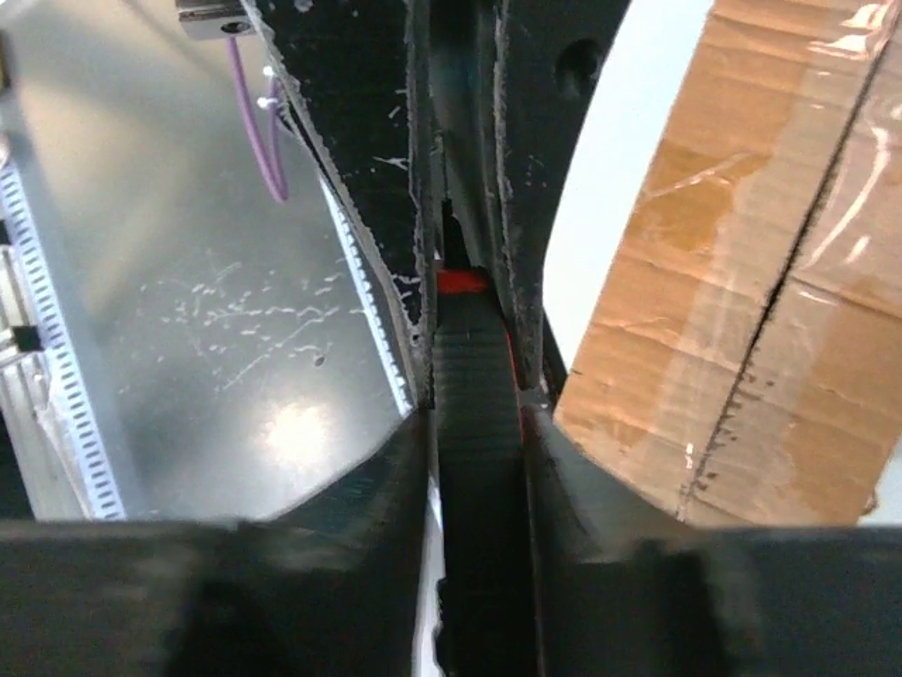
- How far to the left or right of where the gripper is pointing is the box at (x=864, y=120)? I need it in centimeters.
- Should be 15.2 cm to the right.
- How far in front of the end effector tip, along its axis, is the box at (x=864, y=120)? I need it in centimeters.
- About 13.3 cm, forward only.
